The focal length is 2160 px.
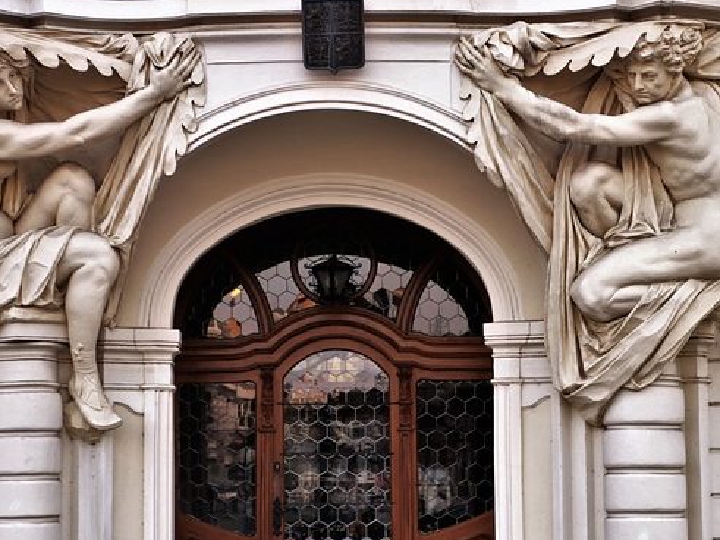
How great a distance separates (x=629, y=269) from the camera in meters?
9.57

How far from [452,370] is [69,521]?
1996 millimetres

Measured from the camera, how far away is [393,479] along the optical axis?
10.4 m

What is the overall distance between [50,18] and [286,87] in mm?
1107

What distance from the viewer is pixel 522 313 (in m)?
10.2

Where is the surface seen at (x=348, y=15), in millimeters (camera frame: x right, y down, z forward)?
(-52, -1136, 9637)

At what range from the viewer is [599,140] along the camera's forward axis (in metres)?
9.55

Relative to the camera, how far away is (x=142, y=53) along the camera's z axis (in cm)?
970

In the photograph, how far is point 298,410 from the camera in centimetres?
1053

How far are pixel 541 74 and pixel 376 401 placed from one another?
1.86m

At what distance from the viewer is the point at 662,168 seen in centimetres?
966

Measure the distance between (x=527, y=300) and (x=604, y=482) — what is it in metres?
0.99

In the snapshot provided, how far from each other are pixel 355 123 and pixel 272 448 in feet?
5.40

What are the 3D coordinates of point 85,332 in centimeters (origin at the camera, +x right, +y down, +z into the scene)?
(-124, 28, 974)

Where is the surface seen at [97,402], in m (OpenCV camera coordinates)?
(-1.19, 0.60, 9.79)

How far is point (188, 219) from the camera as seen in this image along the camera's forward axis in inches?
404

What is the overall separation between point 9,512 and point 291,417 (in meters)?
1.57

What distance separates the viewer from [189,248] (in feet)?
33.7
